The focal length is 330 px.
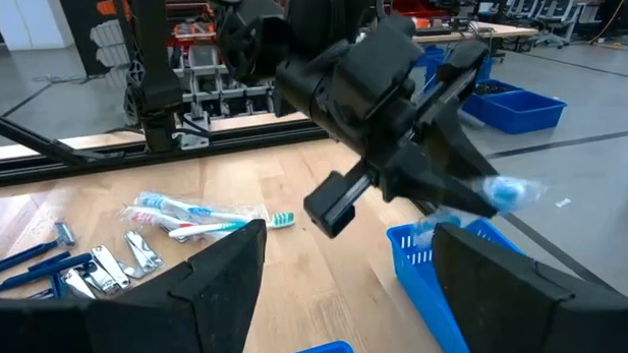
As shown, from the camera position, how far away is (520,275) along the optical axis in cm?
6.7

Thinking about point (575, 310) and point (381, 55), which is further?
point (381, 55)

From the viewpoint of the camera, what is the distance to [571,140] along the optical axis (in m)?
2.573

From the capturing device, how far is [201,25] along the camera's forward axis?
210.5 centimetres

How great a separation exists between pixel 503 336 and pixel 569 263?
6.045ft

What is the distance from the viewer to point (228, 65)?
12.12 inches

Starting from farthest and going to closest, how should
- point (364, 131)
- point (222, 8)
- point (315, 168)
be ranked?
1. point (315, 168)
2. point (222, 8)
3. point (364, 131)

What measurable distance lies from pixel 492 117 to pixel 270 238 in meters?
2.891

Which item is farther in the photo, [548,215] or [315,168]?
[548,215]

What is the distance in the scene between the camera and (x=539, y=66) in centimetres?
449.0

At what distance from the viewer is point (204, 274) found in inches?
2.68

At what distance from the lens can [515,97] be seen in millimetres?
2915

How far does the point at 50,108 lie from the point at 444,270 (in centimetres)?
419.3

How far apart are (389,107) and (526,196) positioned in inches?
4.05

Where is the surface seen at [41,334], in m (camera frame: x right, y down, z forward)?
(-0.030, 0.017, 0.036)

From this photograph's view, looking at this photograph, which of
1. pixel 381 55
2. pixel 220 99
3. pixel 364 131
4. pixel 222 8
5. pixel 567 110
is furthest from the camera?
pixel 567 110

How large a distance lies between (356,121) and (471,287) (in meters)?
0.165

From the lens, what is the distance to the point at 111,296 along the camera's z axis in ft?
1.152

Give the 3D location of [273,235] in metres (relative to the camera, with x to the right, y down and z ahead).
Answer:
(-0.053, 0.077, 0.431)

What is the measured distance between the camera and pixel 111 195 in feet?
1.690

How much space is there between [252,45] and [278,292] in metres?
0.247

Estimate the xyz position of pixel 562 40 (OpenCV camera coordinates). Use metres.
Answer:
(3.911, -2.150, 5.138)
